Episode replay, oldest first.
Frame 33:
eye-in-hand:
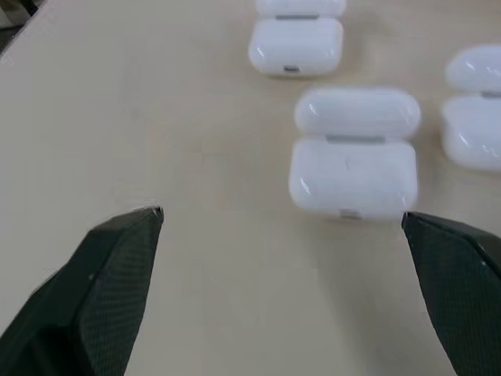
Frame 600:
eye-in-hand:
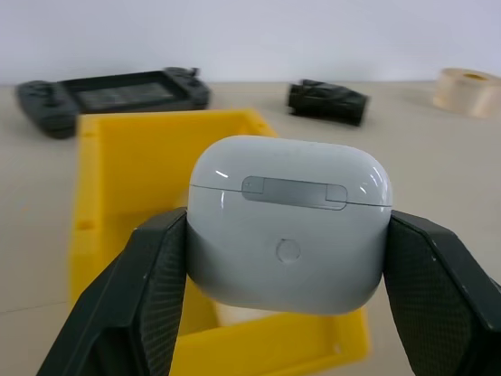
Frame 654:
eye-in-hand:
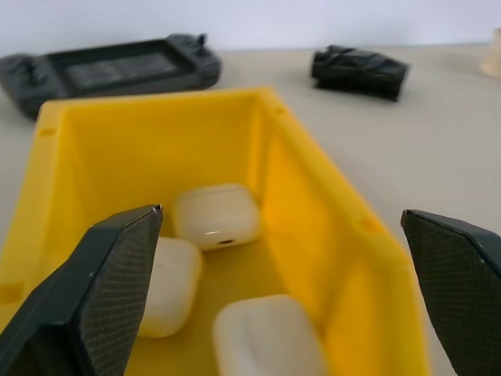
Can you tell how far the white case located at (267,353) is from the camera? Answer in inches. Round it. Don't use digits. Six inches
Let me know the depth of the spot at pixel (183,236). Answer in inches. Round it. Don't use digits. Eight inches
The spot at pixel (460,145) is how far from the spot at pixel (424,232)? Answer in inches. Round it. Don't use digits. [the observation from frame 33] Three inches
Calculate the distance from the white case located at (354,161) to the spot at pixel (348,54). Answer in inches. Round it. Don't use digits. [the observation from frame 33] Four inches
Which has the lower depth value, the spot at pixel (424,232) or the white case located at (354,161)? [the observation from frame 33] The spot at pixel (424,232)
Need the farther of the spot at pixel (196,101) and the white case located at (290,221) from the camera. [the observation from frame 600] The spot at pixel (196,101)
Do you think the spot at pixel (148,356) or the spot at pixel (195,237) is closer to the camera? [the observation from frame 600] The spot at pixel (148,356)
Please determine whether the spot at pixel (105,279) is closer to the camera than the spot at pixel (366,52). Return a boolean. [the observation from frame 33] True
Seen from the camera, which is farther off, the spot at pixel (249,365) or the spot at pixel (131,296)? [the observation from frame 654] The spot at pixel (249,365)
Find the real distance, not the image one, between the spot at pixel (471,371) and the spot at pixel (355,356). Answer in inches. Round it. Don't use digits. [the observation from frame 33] Two inches
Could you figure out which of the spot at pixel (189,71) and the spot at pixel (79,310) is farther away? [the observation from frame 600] The spot at pixel (189,71)
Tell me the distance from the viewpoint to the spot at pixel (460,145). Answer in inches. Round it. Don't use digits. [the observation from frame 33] Five inches
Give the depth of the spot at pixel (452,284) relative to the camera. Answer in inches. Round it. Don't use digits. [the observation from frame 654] Three inches
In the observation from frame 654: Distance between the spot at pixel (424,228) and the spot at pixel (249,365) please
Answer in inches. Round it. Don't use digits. Four inches
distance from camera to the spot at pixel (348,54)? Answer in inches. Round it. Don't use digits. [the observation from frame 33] Eight inches
